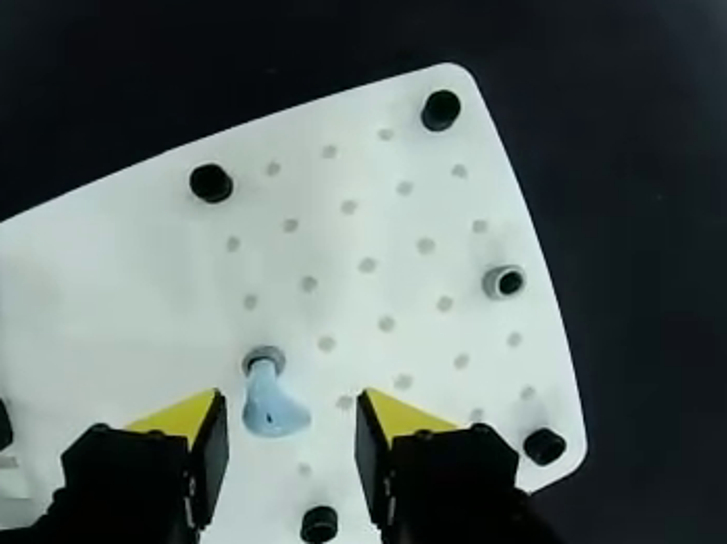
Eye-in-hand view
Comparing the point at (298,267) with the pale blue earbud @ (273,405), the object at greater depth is the point at (298,267).
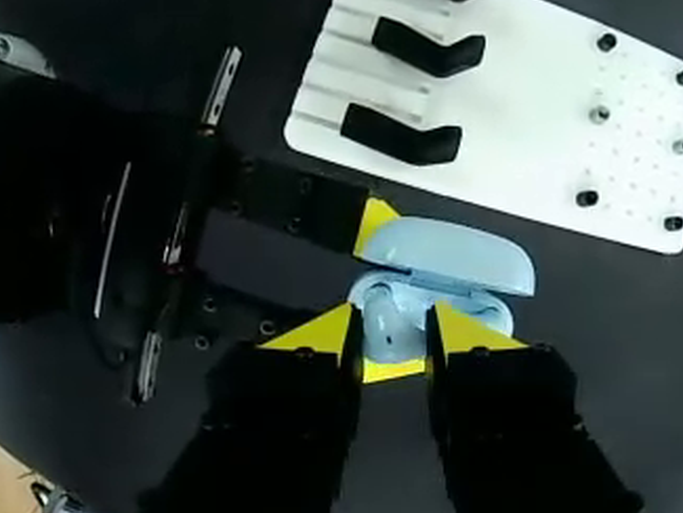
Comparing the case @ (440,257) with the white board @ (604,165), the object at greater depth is the white board.
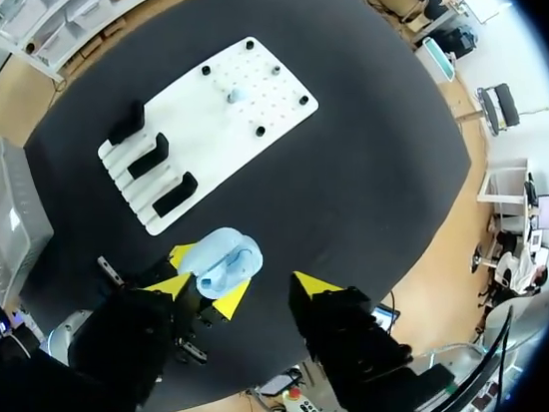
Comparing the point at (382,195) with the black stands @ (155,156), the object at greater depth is the point at (382,195).
